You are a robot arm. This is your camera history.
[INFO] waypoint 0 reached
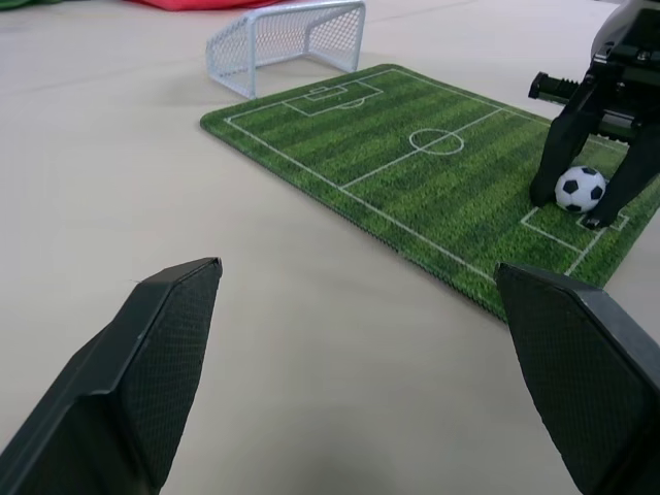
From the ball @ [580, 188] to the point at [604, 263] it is 4.1 cm.
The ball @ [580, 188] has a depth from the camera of 18.9 cm.
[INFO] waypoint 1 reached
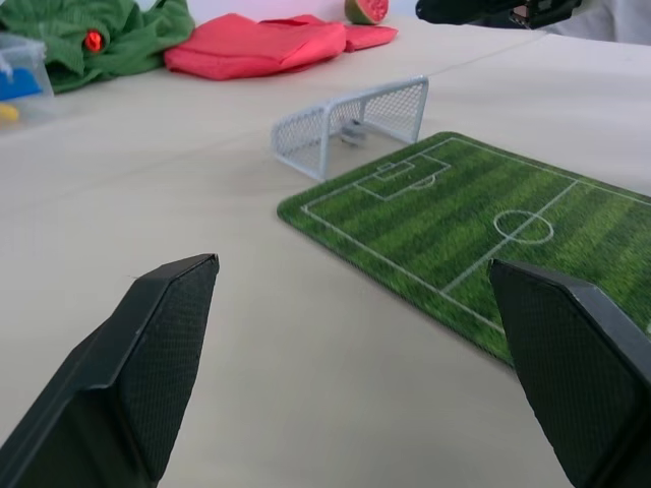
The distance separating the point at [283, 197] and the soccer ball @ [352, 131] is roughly 12.4 cm.
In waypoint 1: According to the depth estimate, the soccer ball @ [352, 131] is 35.5 cm from the camera.
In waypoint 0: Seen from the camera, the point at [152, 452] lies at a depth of 6.5 cm.
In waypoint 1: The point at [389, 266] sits 20.6 cm from the camera.
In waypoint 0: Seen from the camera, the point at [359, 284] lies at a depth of 15.6 cm.
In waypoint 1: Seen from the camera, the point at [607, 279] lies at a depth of 19.6 cm.
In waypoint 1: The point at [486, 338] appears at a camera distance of 16.8 cm.
